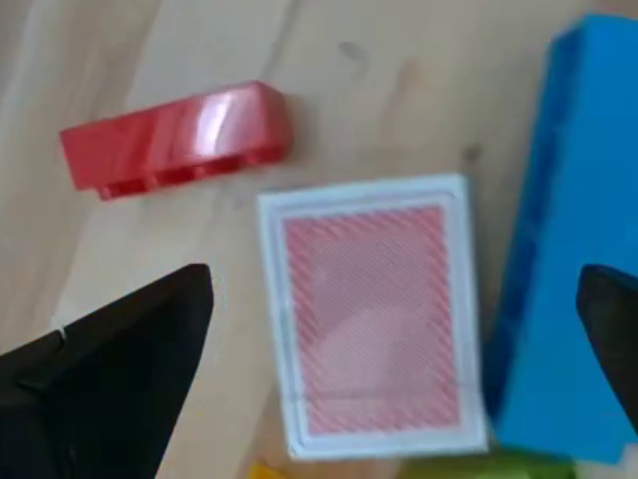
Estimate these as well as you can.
real distance the red-and-white playing card located at (372, 312) to the studded blue block located at (626, 214) (cm) ... 8.3
the glossy red block located at (177, 141) - width (cm) ... 2.7
length of the glossy red block located at (177, 141) (cm) ... 7.0
